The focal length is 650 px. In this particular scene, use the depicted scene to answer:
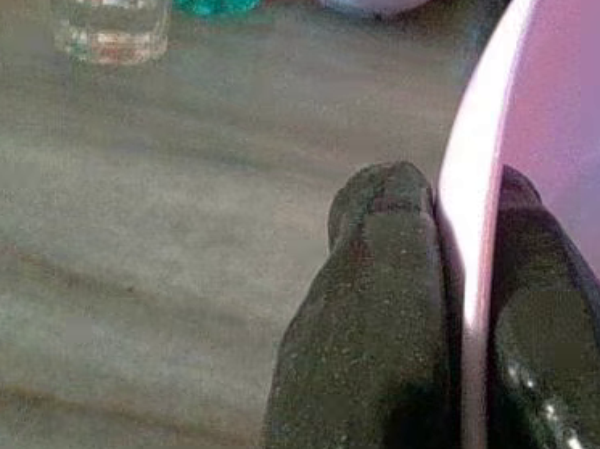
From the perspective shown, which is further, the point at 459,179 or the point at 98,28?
the point at 98,28

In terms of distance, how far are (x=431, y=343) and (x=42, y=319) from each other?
0.557ft

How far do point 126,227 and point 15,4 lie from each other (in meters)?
0.214

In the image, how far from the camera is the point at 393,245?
0.069 m

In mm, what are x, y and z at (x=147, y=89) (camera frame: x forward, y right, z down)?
(328, -75, -67)

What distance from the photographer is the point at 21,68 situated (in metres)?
0.325

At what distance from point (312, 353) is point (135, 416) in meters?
0.133

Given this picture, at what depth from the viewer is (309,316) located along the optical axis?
0.219ft

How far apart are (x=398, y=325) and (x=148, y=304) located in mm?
164

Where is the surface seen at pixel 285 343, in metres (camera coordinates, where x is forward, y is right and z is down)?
(0.068, -0.001, 0.012)

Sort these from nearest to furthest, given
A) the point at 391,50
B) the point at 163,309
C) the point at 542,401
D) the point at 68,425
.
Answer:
the point at 542,401, the point at 68,425, the point at 163,309, the point at 391,50

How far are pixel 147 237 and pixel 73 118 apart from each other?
0.089 metres

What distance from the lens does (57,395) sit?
185mm

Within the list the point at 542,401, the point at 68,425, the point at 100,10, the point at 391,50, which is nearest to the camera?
the point at 542,401

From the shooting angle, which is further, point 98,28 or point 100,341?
point 98,28

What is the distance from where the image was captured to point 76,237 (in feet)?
0.771

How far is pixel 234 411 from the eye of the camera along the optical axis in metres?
0.187

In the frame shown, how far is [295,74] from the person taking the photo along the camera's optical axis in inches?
14.43

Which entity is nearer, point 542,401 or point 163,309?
point 542,401

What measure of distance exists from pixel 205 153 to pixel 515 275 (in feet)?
0.773

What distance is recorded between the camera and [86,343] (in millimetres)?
200

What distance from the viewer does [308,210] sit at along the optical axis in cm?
26.6

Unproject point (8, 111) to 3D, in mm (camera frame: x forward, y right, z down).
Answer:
(293, -125, -49)
